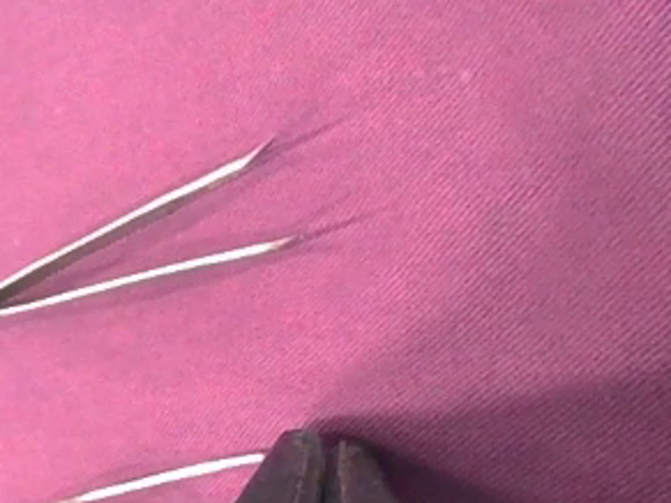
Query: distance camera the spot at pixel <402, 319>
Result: The camera is separated from the spot at pixel <402, 319> by 0.137 metres.
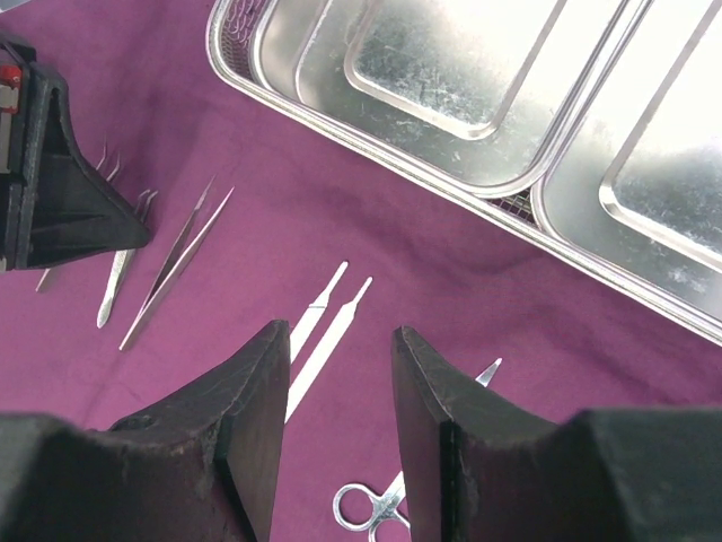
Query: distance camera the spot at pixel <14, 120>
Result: The camera is separated from the spot at pixel <14, 120> by 0.210 metres.
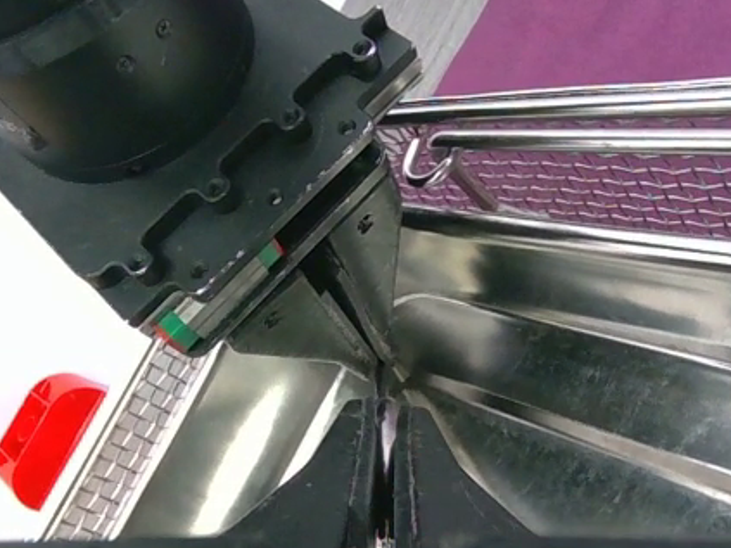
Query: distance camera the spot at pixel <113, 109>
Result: The camera is separated from the spot at pixel <113, 109> by 0.136 metres.
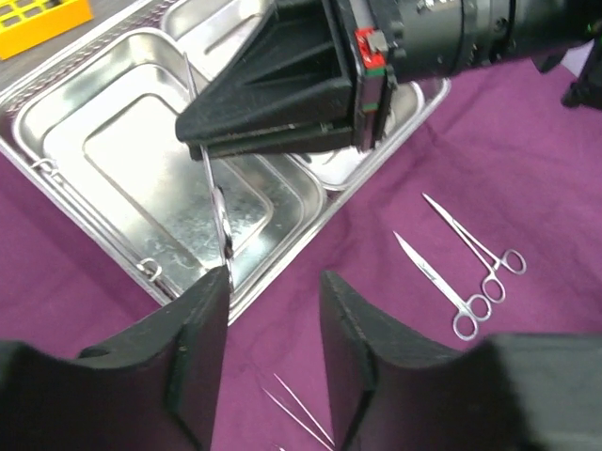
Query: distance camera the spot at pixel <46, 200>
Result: The camera is separated from the spot at pixel <46, 200> by 0.350 metres.
